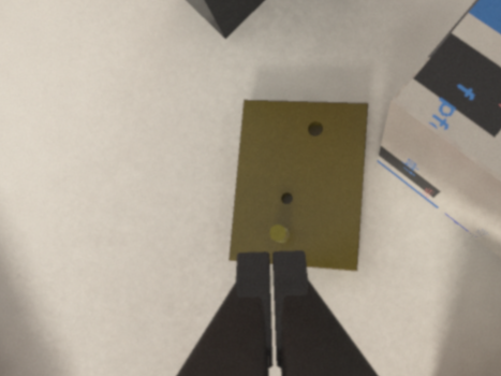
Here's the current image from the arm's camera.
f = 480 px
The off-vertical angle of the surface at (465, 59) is 90°.
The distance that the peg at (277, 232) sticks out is 1 cm.
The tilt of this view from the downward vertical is 15°.
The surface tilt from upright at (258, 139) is 90°.
